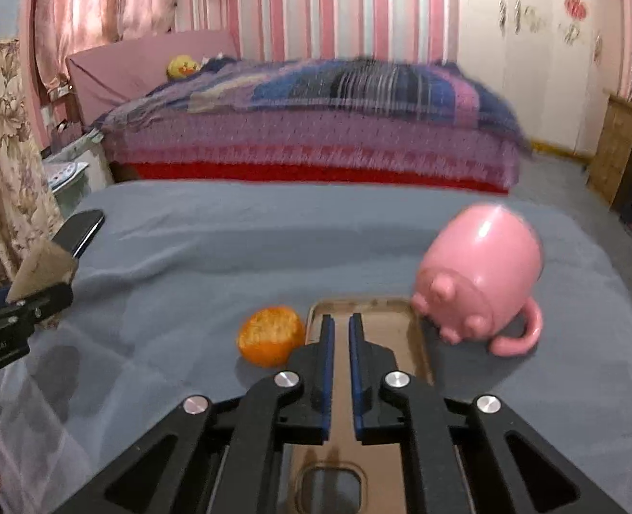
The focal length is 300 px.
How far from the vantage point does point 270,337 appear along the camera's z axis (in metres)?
0.164

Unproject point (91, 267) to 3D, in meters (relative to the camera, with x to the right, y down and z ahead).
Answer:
(-0.244, 0.014, 0.252)

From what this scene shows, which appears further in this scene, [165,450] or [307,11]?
[307,11]

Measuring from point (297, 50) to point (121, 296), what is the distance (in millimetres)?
3033

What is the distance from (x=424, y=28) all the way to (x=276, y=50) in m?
1.484

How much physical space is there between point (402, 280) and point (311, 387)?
6.20 inches

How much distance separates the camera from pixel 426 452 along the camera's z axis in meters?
0.044

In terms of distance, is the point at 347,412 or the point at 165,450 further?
the point at 347,412

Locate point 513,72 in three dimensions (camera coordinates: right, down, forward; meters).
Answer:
(1.461, -1.384, 1.535)

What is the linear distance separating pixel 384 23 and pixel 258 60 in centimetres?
134.3

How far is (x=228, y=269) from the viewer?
0.238 m

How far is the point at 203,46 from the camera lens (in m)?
2.088

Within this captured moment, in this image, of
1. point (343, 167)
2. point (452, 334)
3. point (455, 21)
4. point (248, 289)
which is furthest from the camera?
point (455, 21)

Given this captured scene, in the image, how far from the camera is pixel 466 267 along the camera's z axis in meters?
0.148

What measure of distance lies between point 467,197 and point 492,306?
0.189 m

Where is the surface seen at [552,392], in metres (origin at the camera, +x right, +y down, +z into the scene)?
(0.147, 0.089, 0.129)

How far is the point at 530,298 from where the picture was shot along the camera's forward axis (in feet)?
0.556

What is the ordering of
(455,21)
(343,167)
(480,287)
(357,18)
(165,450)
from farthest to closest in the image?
1. (357,18)
2. (455,21)
3. (343,167)
4. (480,287)
5. (165,450)

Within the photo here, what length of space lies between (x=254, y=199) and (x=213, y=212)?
0.048m

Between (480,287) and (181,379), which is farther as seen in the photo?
(181,379)

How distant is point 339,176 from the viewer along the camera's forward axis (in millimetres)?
1072

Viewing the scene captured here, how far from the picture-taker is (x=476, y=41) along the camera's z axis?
1.489 meters

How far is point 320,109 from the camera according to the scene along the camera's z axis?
937 millimetres
